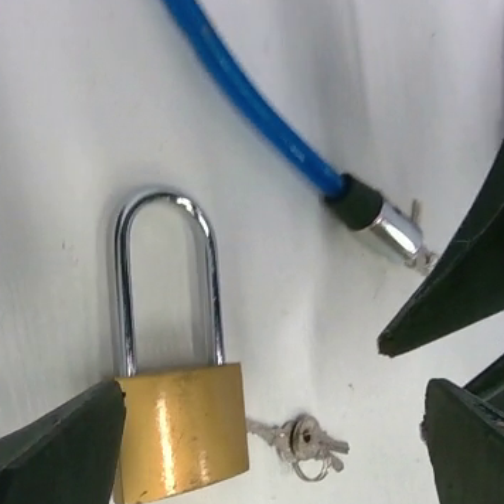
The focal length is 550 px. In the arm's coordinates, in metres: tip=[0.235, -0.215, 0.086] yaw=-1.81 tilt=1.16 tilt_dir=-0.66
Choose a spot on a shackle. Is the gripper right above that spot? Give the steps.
Shackle: at (126, 360)
Spot straight below the gripper: (153, 390)
Error right in the picture ≈ -0.003 m
Error up in the picture ≈ 0.012 m
Picture right, in the arm's axes = (cos(yaw), sin(yaw)) = (cos(-1.81), sin(-1.81)) = (-0.237, -0.972)
Picture up, in the arm's axes = (-sin(yaw), cos(yaw)) = (0.972, -0.237)
Move = error right * picture right + error up * picture up = -0.003 * (-0.237, -0.972) + 0.012 * (0.972, -0.237) = (0.012, 0.000) m
Goal = tip + move = (0.235, -0.215) + (0.012, 0.000) = (0.247, -0.215) m
Distance to move = sqrt(0.012^2 + 0.000^2) = 0.012 m
Lined up (within 0.02 m)? 0.012 < 0.02, so yes
